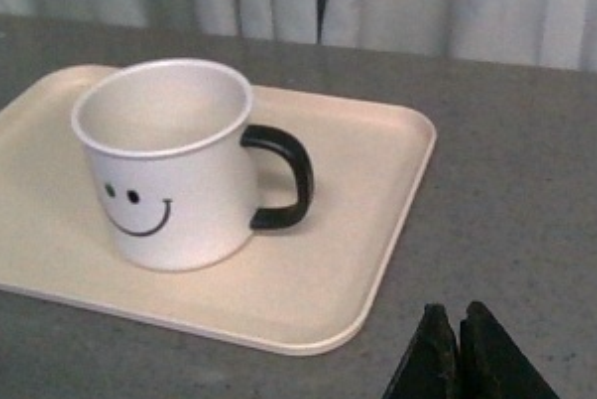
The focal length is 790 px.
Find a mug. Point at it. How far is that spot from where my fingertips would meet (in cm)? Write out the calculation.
Where the fingertips would meet: at (455, 328), depth ≈ 10.0 cm
Mug: at (175, 161), depth ≈ 37.8 cm
Ahead = object depth - fingertip depth = 37.8 - 10.0 = 27.8 cm
Right of the fingertips ≈ -11.2 cm
Down from the fingertips ≈ -1.7 cm
Straight-line distance = √(ahead² + right² + down²) = √(27.8² + (-11.2)² + (-1.7)²) = 30.0 cm
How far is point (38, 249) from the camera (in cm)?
44.8
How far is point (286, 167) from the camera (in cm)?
51.2
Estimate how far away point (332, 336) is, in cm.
38.3
